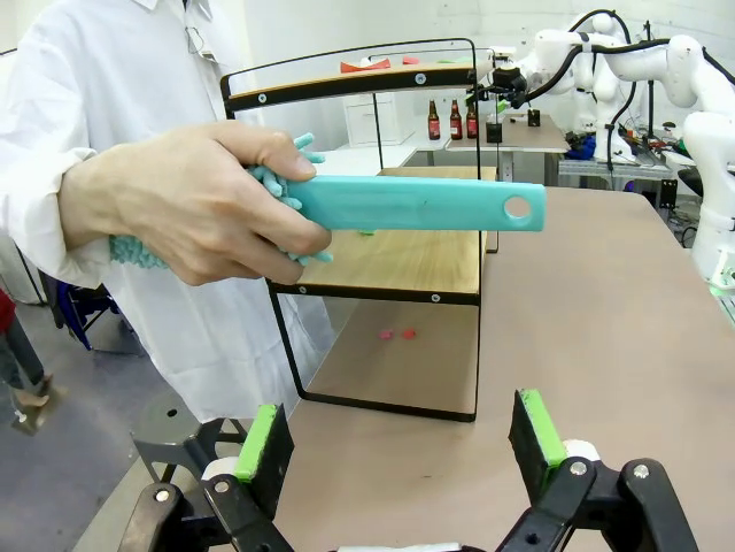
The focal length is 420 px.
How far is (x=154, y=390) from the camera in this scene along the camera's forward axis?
5.944 ft

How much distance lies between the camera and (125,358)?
2071 mm

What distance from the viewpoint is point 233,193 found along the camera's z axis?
193mm

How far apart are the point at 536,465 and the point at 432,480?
0.295m

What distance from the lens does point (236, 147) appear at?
0.670 feet

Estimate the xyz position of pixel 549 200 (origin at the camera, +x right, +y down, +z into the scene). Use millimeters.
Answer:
(431, -201, 943)

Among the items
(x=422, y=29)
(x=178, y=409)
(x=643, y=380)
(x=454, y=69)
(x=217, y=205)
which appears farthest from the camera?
(x=422, y=29)

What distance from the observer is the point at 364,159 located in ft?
5.038

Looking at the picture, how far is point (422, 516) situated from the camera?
33.0 centimetres

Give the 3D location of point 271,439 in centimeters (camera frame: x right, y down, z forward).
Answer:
(-3.2, 4.9, 12.2)

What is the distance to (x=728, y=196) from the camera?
668 millimetres

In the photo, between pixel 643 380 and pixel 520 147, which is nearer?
pixel 643 380

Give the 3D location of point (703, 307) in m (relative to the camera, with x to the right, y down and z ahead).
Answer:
(0.520, 0.038, 0.509)

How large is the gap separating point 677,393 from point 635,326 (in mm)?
139

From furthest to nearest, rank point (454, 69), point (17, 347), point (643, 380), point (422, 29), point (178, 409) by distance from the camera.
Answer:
point (422, 29) > point (17, 347) > point (178, 409) > point (643, 380) > point (454, 69)

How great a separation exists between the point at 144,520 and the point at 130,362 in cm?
237.3

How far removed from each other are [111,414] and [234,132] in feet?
6.645

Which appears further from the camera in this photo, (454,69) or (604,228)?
(604,228)

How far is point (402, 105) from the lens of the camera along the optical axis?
213.9cm

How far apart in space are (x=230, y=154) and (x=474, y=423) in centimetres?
35.5

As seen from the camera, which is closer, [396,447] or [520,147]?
[396,447]

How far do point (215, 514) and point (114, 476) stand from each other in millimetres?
1791

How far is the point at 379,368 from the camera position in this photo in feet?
1.690
